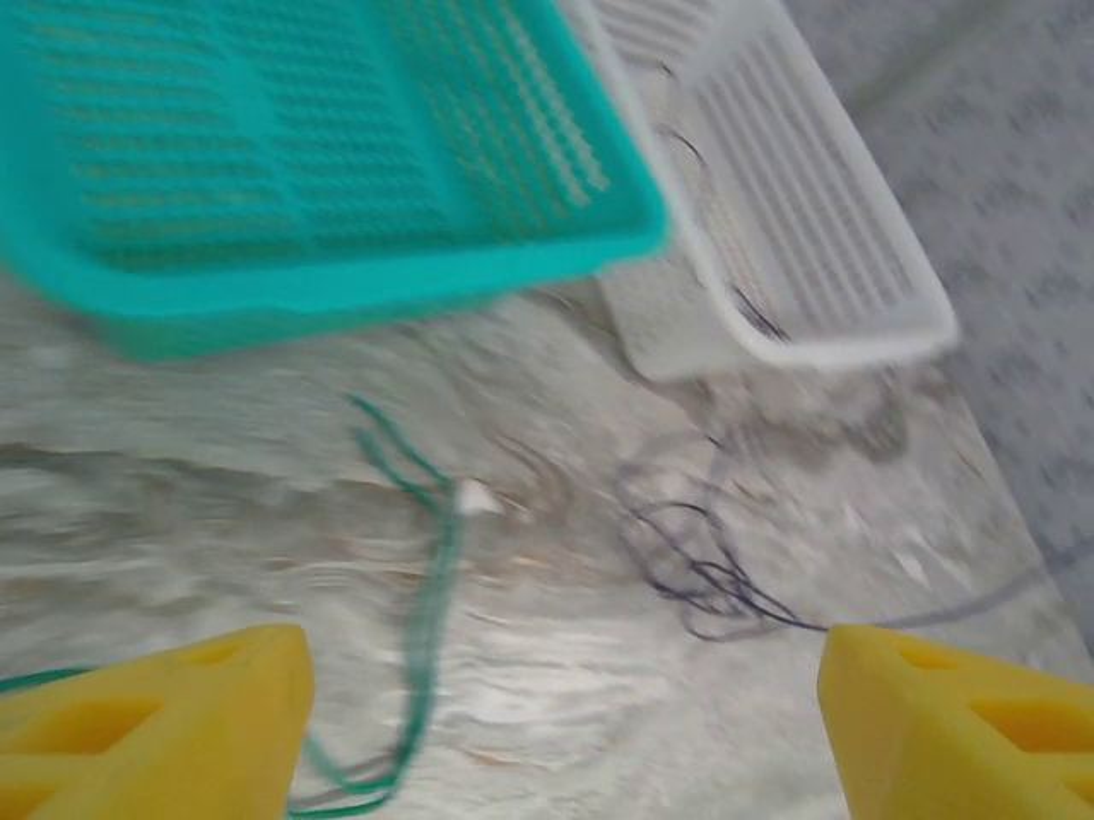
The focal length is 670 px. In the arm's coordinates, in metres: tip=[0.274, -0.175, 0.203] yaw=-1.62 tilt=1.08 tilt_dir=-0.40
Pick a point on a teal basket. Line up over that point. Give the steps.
Teal basket: at (233, 171)
Where the gripper would land: (269, 746)
Gap right in the image: about -0.071 m
Gap up in the image: about 0.243 m
Image right, in the arm's axes = (cos(yaw), sin(yaw)) = (cos(-1.62), sin(-1.62)) = (-0.049, -0.999)
Image up, in the arm's axes = (-sin(yaw), cos(yaw)) = (0.999, -0.049)
Move = gap right * image right + gap up * image up = -0.071 * (-0.049, -0.999) + 0.243 * (0.999, -0.049) = (0.246, 0.059) m
Target = tip + move = (0.274, -0.175) + (0.246, 0.059) = (0.520, -0.116) m
Distance to move = sqrt(0.246^2 + 0.059^2) = 0.253 m
Lined up before moving (within 0.02 m)? 0.253 >= 0.02, so no
